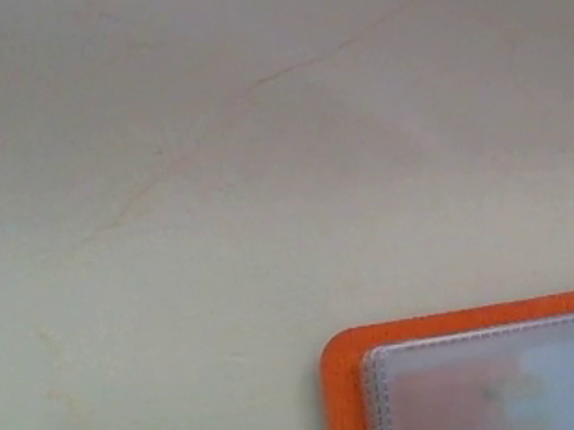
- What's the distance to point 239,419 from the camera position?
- around 5.8 inches
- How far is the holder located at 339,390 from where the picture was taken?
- around 5.8 inches
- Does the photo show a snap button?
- nope
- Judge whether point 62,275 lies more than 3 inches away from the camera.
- yep
